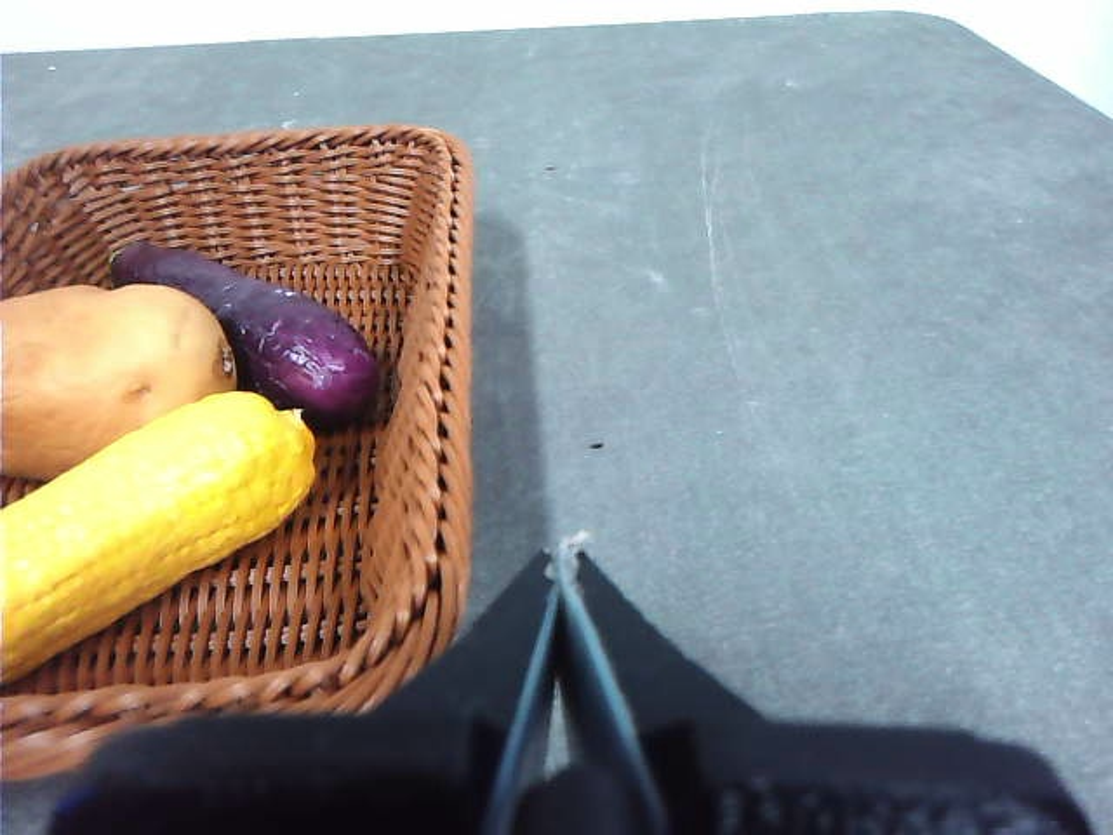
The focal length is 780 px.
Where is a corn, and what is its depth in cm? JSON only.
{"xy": [141, 524], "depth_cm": 20.4}
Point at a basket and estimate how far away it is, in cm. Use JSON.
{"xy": [416, 347], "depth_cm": 25.6}
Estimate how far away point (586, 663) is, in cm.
9.6
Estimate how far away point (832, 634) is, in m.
0.236
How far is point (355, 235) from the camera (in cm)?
36.5
